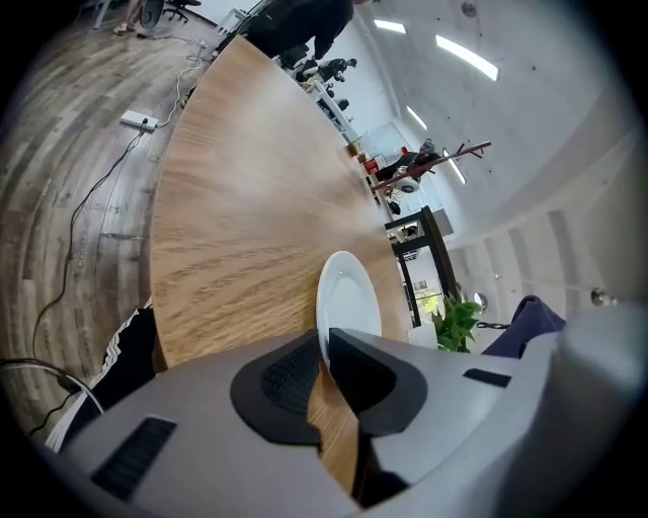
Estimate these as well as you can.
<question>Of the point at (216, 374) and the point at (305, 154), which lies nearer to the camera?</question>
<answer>point at (216, 374)</answer>
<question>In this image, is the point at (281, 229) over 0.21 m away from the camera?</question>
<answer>no</answer>
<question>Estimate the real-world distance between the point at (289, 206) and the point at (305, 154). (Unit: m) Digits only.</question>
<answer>0.129</answer>
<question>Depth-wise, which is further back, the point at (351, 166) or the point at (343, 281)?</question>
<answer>point at (351, 166)</answer>
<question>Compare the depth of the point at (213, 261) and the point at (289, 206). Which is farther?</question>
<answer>point at (289, 206)</answer>
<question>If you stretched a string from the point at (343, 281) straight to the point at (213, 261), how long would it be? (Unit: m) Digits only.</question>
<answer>0.134</answer>
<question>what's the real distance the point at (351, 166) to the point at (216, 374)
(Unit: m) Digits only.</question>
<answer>0.625</answer>
